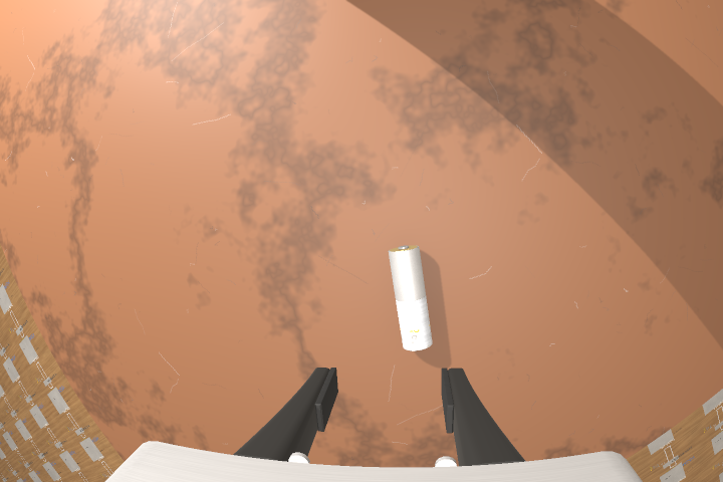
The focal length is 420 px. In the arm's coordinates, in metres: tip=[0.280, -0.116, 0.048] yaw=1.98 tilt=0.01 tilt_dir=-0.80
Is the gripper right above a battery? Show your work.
Battery: pixel (411, 297)
Going straight down, the gripper lands at: (401, 299)
Offset right in the image ≈ 0.007 m
Offset up in the image ≈ 0.001 m
Image right, in the arm's axes = (cos(yaw), sin(yaw)) = (cos(1.98), sin(1.98)) = (-0.398, 0.917)
Image up, in the arm's axes = (-sin(yaw), cos(yaw)) = (-0.917, -0.398)
Move = offset right * image right + offset up * image up = 0.007 * (-0.398, 0.917) + 0.001 * (-0.917, -0.398) = (-0.004, 0.006) m
Target = tip + move = (0.280, -0.116) + (-0.004, 0.006) = (0.276, -0.110) m
Distance to move = sqrt((-0.004)^2 + 0.006^2) = 0.007 m
Lined up (within 0.02 m)? 0.007 < 0.02, so yes
